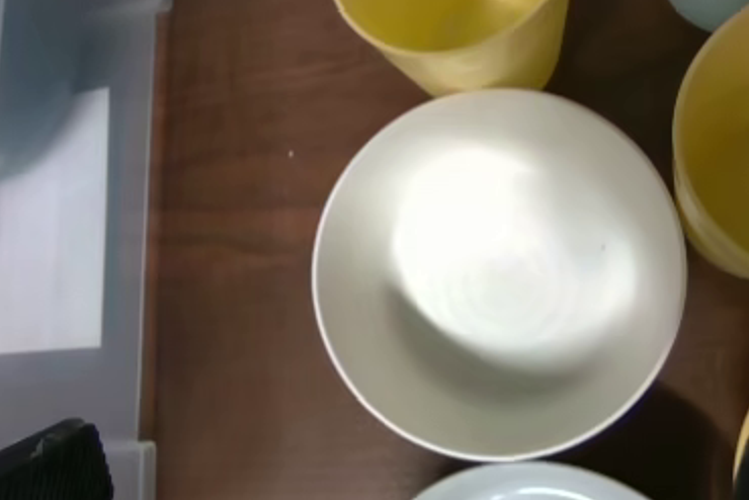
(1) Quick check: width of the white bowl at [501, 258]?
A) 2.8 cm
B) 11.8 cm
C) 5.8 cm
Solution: B
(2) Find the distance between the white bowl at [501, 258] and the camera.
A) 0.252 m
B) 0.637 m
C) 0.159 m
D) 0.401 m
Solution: A
